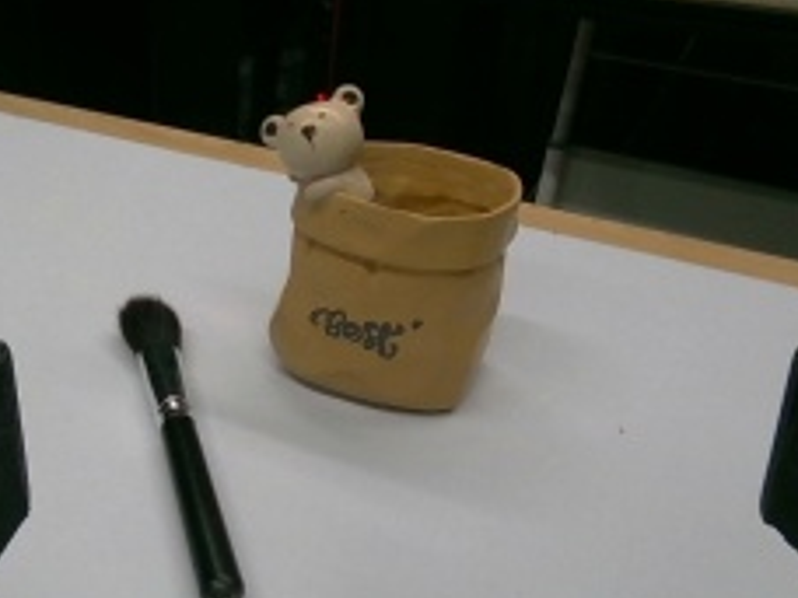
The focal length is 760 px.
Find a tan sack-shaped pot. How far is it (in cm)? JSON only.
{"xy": [390, 299], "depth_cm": 25.0}
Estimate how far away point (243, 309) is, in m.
0.336
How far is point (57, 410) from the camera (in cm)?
26.7
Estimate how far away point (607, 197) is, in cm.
164.2
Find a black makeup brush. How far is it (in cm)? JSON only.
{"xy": [148, 319], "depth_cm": 29.3}
